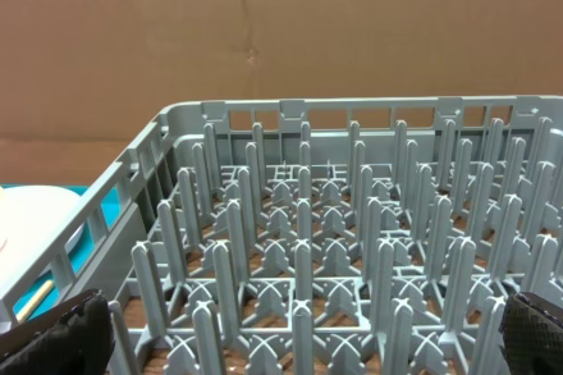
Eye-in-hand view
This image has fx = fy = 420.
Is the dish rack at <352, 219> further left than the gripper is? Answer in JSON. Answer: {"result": false}
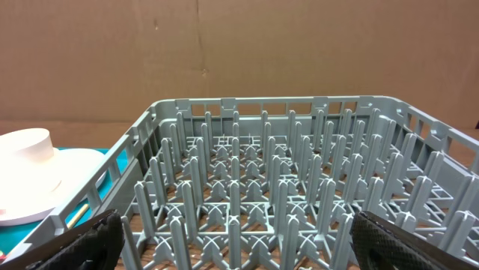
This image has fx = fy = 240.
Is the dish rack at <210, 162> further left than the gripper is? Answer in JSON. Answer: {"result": true}
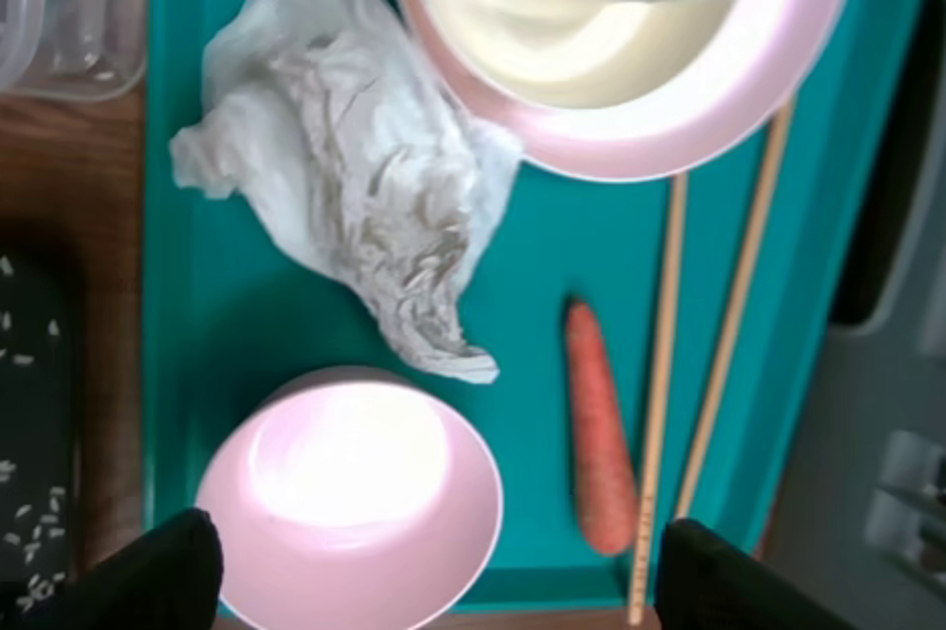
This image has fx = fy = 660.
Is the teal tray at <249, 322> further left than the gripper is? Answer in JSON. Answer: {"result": true}
